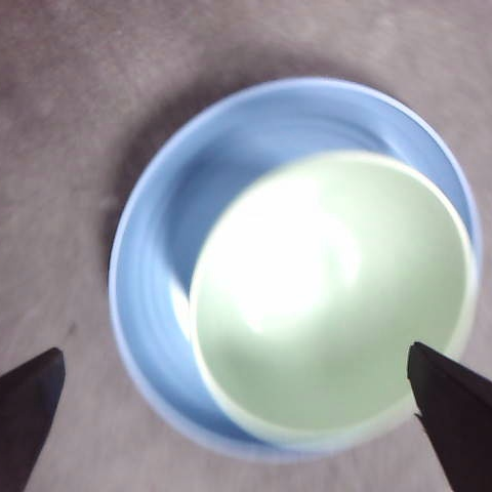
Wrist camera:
Would the tool's pointing direction hit within 3.4cm of the blue plate located at <273, 123>? Write 1 for yes and 0 for no.
Answer: 0
Distance from the jaw tips to the blue plate located at <273, 123> along the approach axis?
Answer: Approx. 13.6cm.
How much left-right adjustment before the fingers are lined up with the pale green bowl located at <338, 261>?
Answer: It comes to 5.4cm to the right.
How far in the gripper's pointing direction does the pale green bowl located at <338, 261> lie beyond the fingertips?
Answer: Looks like 13.3cm.
